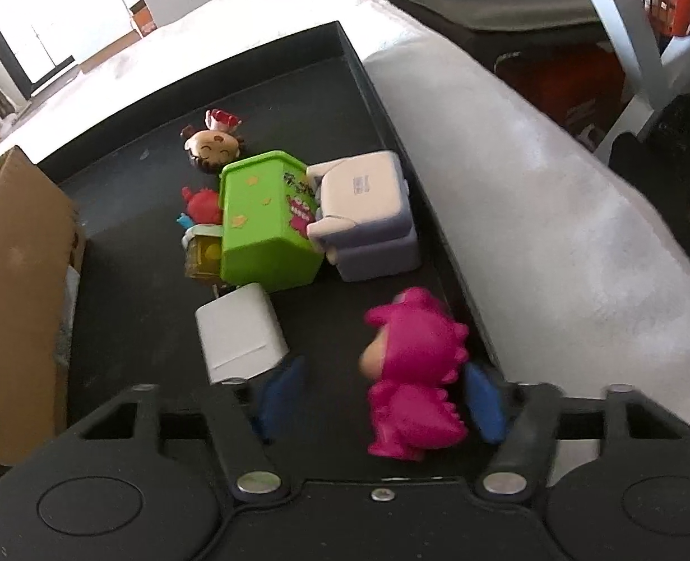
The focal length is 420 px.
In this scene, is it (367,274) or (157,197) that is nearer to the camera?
(367,274)

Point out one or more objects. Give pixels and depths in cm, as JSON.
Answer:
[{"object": "big-headed doll", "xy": [215, 150], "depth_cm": 23.4}, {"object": "small jar", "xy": [201, 254], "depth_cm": 19.4}, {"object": "white charger block", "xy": [237, 335], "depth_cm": 17.0}, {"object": "grey-white blocky toy", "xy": [366, 217], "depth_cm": 15.8}, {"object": "green box", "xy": [265, 223], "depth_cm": 16.6}]

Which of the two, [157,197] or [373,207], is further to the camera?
[157,197]

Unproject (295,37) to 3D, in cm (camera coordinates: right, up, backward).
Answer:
(-4.2, 18.3, -27.9)

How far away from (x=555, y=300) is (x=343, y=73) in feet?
0.73

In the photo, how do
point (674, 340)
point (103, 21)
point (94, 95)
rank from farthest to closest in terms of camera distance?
point (103, 21) > point (94, 95) > point (674, 340)

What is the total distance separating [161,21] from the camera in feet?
3.87

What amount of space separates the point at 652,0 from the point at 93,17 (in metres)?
2.69

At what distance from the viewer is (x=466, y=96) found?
0.765 feet

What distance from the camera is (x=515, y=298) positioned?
6.22 inches

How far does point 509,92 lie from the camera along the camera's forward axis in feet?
0.75

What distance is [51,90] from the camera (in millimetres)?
2119

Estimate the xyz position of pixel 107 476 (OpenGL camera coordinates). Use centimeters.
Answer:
(-3.9, -3.2, -5.5)

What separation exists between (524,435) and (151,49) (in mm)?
644

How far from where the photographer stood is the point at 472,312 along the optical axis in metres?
0.14

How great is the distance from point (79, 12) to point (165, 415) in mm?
2756

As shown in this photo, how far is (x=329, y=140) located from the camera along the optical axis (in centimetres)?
24.4

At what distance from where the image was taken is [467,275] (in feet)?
0.56
